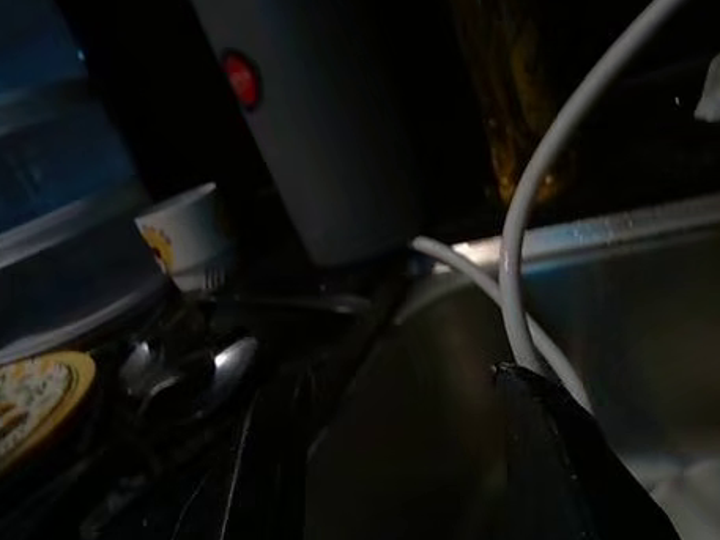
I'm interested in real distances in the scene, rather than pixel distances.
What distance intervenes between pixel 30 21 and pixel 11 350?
0.966 ft

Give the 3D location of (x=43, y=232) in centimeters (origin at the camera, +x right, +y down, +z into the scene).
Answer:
(-27.1, -3.3, 54.0)

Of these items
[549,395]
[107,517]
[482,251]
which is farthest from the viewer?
[482,251]

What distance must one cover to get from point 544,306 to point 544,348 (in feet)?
0.12

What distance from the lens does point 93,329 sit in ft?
1.83

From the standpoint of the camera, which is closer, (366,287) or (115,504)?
(115,504)

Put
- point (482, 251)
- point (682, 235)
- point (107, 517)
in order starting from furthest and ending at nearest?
1. point (482, 251)
2. point (682, 235)
3. point (107, 517)

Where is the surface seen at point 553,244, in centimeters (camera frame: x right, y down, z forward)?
(13.2, -1.8, 43.5)

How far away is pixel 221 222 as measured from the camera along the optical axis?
0.58 m

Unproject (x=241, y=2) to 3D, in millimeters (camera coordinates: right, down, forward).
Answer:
(-77, -175, 419)

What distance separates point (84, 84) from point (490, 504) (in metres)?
0.51

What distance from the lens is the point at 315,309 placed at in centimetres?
43.6

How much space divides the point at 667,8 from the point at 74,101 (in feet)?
1.59

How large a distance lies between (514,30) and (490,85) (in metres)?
0.04

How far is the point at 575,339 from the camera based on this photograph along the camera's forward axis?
0.43 meters

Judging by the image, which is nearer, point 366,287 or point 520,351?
point 520,351

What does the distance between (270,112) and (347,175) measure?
0.07m

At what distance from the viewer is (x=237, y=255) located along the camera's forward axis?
0.59 m

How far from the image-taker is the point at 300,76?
0.43 meters

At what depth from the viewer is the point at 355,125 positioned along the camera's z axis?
447 millimetres

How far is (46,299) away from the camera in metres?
0.58

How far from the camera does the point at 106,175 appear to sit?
61.2cm

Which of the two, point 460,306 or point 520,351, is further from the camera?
point 460,306
